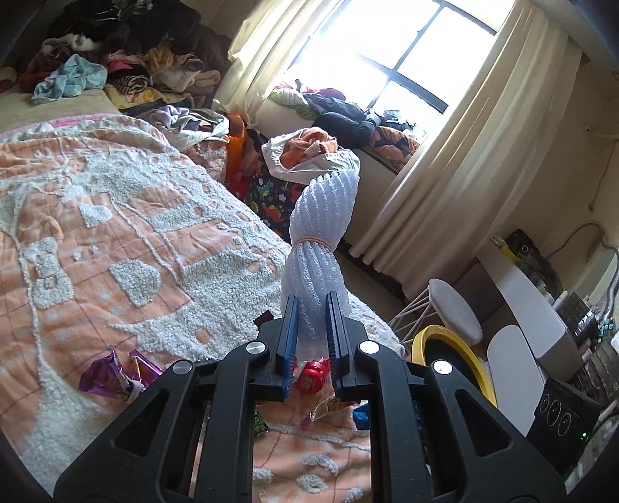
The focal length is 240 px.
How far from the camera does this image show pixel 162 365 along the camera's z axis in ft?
0.485

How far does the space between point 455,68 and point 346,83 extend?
1.079 metres

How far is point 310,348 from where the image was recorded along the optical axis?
0.117m

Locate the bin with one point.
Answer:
(453, 360)

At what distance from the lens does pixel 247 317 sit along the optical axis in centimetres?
24.5

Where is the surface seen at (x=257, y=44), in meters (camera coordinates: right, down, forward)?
(-0.350, -1.379, 1.163)

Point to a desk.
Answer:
[530, 302]

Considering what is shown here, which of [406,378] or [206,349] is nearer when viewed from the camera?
[406,378]

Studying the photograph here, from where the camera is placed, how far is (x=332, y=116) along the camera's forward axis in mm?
1306

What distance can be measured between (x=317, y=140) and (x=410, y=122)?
2.514ft

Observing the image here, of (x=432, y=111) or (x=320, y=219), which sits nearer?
(x=320, y=219)

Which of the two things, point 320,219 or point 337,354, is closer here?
point 337,354

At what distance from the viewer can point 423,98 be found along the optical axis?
163.3 cm

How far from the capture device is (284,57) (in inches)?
47.10

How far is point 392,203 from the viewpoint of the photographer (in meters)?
1.220

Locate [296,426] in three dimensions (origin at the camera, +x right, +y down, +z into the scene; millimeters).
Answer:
(-11, 166, 173)

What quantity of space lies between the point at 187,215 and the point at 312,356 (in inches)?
10.79

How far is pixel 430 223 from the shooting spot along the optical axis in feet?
4.086

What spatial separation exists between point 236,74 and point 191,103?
370 mm

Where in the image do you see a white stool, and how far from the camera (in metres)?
[457,313], 0.775 metres
